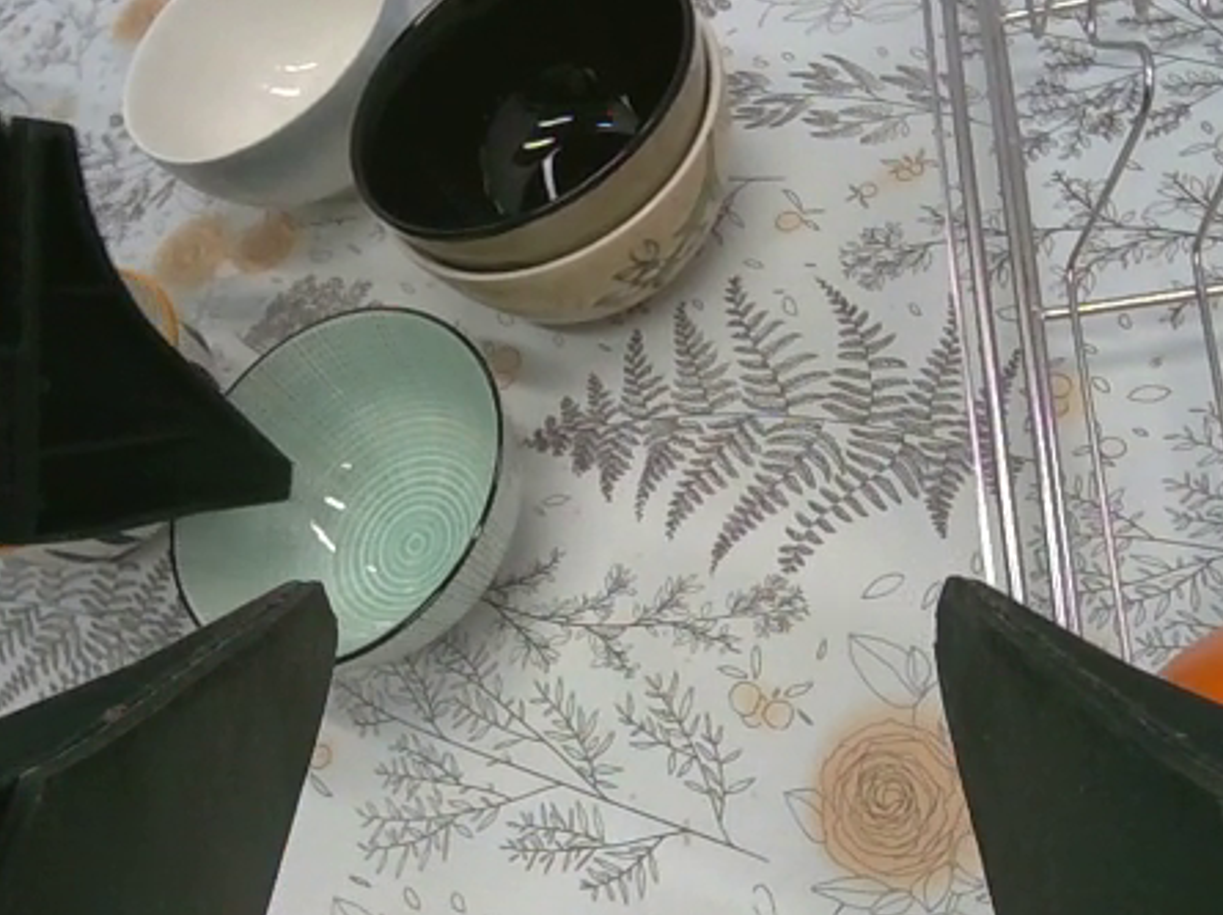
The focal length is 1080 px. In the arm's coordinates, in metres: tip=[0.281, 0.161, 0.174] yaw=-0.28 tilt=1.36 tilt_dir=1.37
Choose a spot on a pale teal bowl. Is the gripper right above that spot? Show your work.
Pale teal bowl: pixel (380, 399)
Where the gripper would land: (850, 803)
Error right in the picture ≈ -0.136 m
Error up in the picture ≈ 0.129 m
Picture right, in the arm's axes = (cos(yaw), sin(yaw)) = (cos(-0.28), sin(-0.28)) = (0.961, -0.276)
Picture up, in the arm's axes = (-sin(yaw), cos(yaw)) = (0.276, 0.961)
Move = error right × picture right + error up × picture up = -0.136 × (0.961, -0.276) + 0.129 × (0.276, 0.961) = (-0.095, 0.162) m
New position = tip + move = (0.281, 0.161) + (-0.095, 0.162) = (0.186, 0.323) m
Distance to move = √((-0.095)² + 0.162²) = 0.188 m
Lined up (within 0.02 m)? 0.188 ≥ 0.02, so no
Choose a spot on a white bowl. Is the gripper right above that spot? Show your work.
White bowl: pixel (245, 78)
Where the gripper would land: (850, 803)
Error right in the picture ≈ -0.217 m
Error up in the picture ≈ 0.296 m
Picture right, in the arm's axes = (cos(yaw), sin(yaw)) = (cos(-0.28), sin(-0.28)) = (0.961, -0.276)
Picture up, in the arm's axes = (-sin(yaw), cos(yaw)) = (0.276, 0.961)
Move = error right × picture right + error up × picture up = -0.217 × (0.961, -0.276) + 0.296 × (0.276, 0.961) = (-0.127, 0.344) m
New position = tip + move = (0.281, 0.161) + (-0.127, 0.344) = (0.154, 0.505) m
Distance to move = √((-0.127)² + 0.344²) = 0.367 m
Lined up (within 0.02 m)? 0.367 ≥ 0.02, so no
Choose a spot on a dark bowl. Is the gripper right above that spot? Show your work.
Dark bowl: pixel (526, 114)
Where the gripper would land: (850, 803)
Error right in the picture ≈ -0.078 m
Error up in the picture ≈ 0.215 m
Picture right, in the arm's axes = (cos(yaw), sin(yaw)) = (cos(-0.28), sin(-0.28)) = (0.961, -0.276)
Picture up, in the arm's axes = (-sin(yaw), cos(yaw)) = (0.276, 0.961)
Move = error right × picture right + error up × picture up = -0.078 × (0.961, -0.276) + 0.215 × (0.276, 0.961) = (-0.016, 0.228) m
New position = tip + move = (0.281, 0.161) + (-0.016, 0.228) = (0.265, 0.389) m
Distance to move = √((-0.016)² + 0.228²) = 0.229 m
Lined up (within 0.02 m)? 0.229 ≥ 0.02, so no
